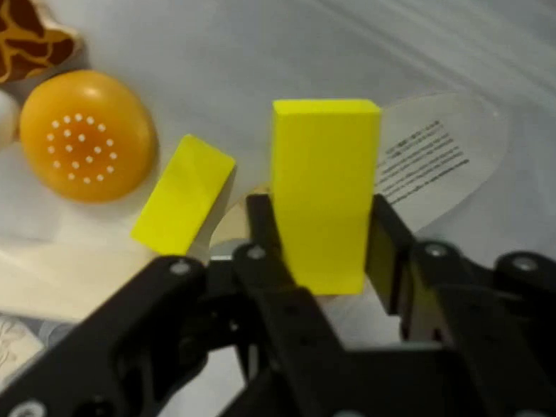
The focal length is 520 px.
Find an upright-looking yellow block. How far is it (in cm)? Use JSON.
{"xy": [325, 129], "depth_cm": 15.0}
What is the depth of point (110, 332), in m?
0.098
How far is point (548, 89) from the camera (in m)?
0.221
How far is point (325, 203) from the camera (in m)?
0.156
